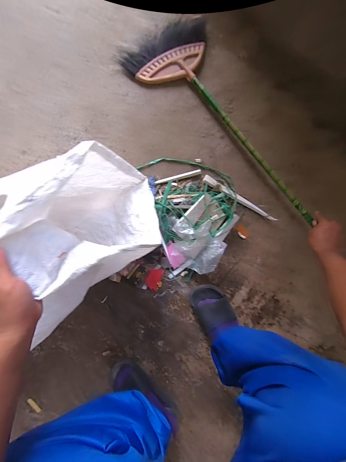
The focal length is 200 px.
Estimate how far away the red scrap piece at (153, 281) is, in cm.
67.0
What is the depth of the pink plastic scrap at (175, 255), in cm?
65.7
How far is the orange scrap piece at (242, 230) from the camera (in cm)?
69.6
